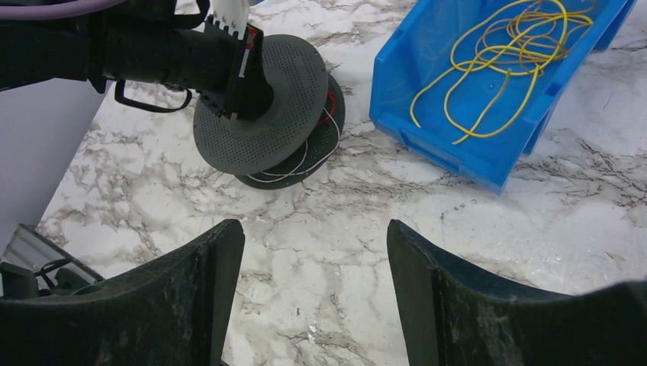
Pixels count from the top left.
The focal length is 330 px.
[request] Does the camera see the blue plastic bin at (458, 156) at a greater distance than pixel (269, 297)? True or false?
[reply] false
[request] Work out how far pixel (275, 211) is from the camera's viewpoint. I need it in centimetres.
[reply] ~43.6 centimetres
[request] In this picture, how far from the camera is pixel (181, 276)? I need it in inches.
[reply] ~3.4 inches
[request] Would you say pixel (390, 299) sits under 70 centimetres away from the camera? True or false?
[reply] true
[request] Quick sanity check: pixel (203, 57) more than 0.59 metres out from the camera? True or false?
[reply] false
